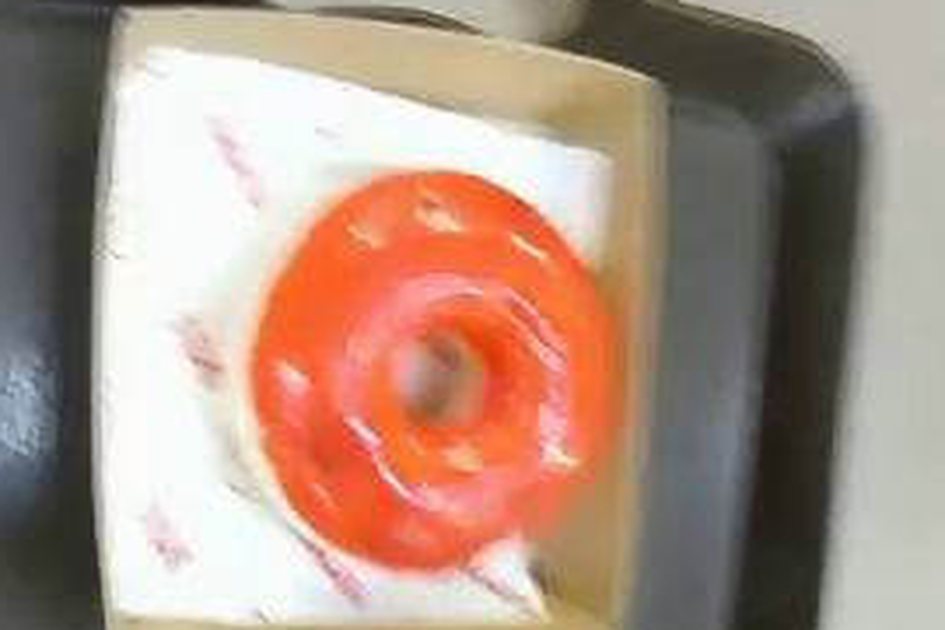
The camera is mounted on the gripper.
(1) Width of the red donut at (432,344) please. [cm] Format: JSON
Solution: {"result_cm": 8.6}
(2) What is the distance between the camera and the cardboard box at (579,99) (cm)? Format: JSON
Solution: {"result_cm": 30.1}
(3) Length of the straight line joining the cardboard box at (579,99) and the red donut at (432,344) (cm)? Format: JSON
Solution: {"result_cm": 7.3}
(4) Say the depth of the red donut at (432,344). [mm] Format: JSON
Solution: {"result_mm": 289}
